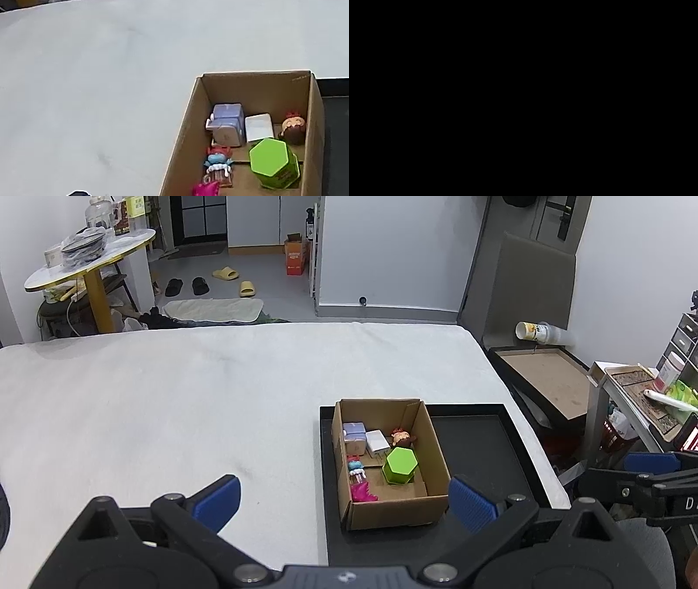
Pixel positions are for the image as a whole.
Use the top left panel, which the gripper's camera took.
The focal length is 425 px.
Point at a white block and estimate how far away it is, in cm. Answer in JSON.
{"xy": [259, 127], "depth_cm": 52.2}
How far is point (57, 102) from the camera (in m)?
0.71
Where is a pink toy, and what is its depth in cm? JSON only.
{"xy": [208, 193], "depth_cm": 46.1}
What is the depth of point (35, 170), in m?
0.60
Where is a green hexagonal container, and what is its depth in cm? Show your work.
Position in the image: (274, 163)
Opposite edges: (272, 138), (276, 189)
Size in the image = √((276 − 272)² + (189 − 138)²) = 51 px
True size ≈ 5.8 cm
Distance from the camera = focal length × true size ÷ size in the image = 425 × 5.8 ÷ 51 = 48.3 cm
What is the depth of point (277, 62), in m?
0.65
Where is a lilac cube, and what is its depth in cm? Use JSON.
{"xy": [228, 119], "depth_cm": 51.3}
